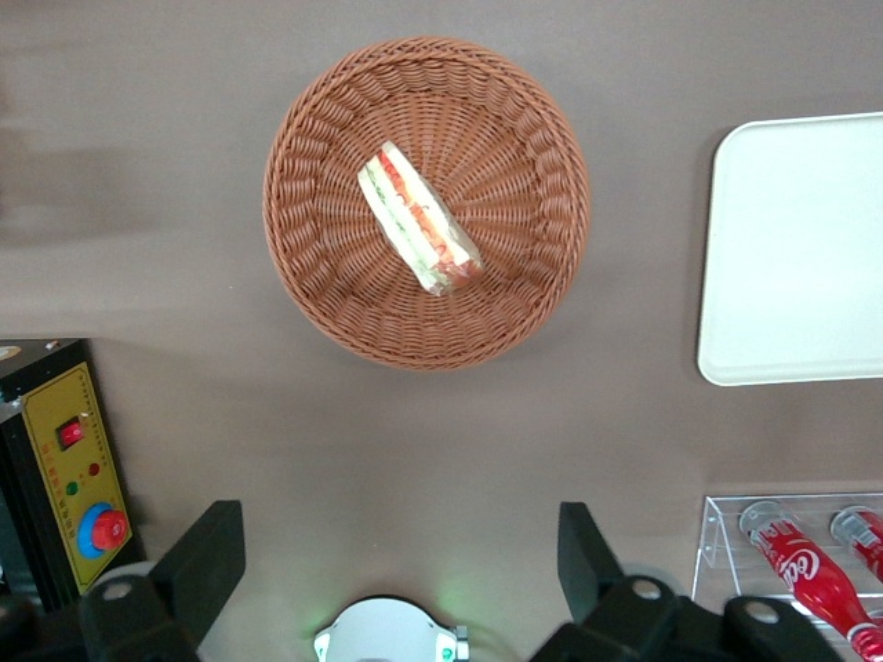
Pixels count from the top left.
Pointing the fingers straight at the woven basket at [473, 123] calls for a shift of 1.6 in to the right and 7.6 in up.
Relative to the camera, the woven basket sits at a depth of 19.3 in.
